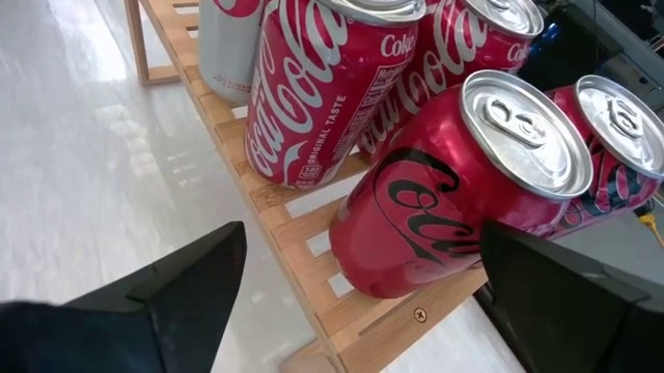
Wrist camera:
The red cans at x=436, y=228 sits 12.2 cm from the camera.
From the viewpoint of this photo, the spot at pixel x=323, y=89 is 13.4 cm away.
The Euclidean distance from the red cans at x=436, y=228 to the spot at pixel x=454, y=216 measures 1.0 cm.
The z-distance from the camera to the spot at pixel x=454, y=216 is 11.5 cm.
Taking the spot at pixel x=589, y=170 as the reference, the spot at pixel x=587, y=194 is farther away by 2.1 cm.
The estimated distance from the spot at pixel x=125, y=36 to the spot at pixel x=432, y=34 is 45.5 cm.
